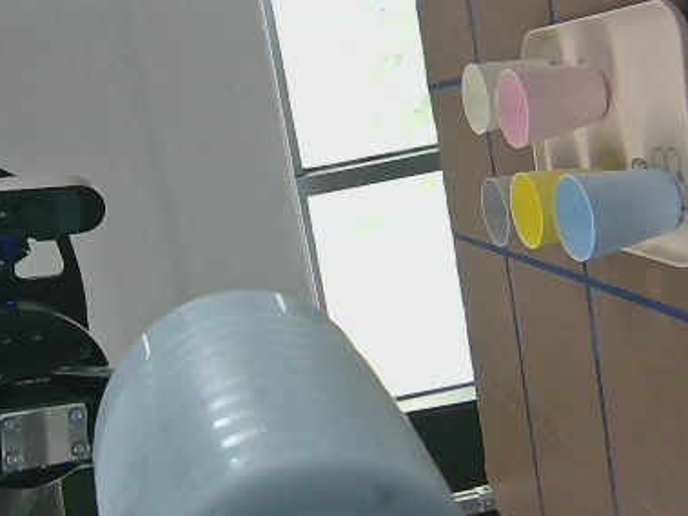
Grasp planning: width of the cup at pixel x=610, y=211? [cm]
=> about 6.4 centimeters
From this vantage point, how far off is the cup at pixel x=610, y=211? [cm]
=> about 69.3 centimeters
